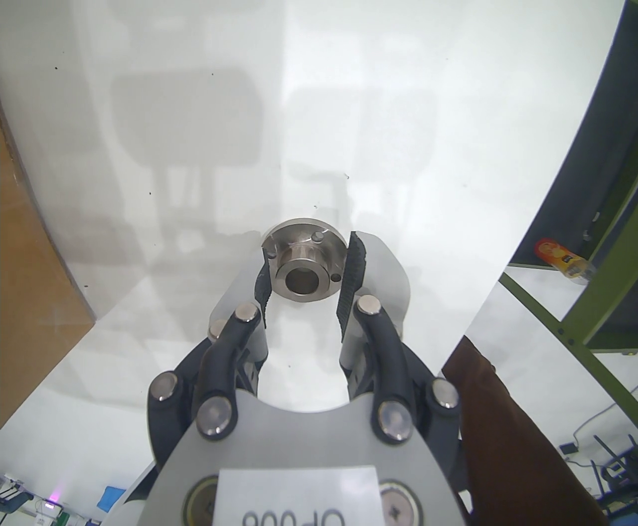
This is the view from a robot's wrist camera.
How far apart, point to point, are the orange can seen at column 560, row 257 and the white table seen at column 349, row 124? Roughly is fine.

approximately 82 centimetres

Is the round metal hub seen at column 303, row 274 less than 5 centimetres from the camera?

no

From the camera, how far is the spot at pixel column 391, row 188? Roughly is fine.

approximately 12 centimetres

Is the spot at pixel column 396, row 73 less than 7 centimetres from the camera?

no

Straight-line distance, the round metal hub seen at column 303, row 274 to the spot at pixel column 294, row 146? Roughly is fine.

approximately 6 centimetres

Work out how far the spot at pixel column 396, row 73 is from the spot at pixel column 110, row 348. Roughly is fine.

approximately 29 centimetres

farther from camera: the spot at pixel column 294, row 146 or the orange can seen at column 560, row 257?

the orange can seen at column 560, row 257

